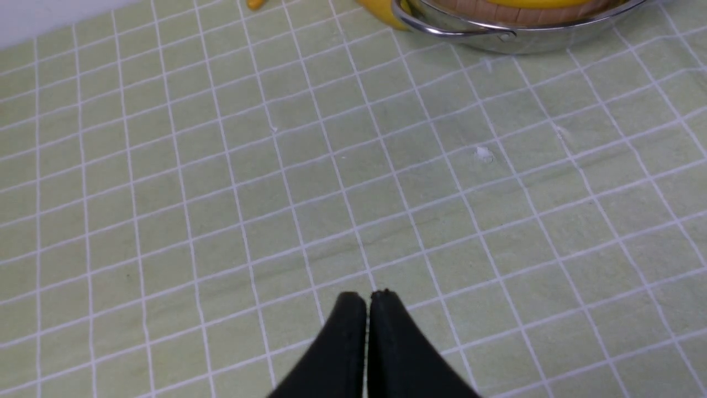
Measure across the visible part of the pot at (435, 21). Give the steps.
True size ≈ 17.3 cm
Edges: (407, 27), (612, 27)
Size in the image = 612 - 407 = 205 px
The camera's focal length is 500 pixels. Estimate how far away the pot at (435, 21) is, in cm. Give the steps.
Distance = focal length × true size / size in the image = 500 × 17.3 / 205 = 42.2 cm
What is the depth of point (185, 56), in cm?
52.6
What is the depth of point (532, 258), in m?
0.387
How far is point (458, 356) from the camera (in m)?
0.364
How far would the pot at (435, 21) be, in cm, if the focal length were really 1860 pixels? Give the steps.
Distance = focal length × true size / size in the image = 1860 × 17.3 / 205 = 157.0 cm
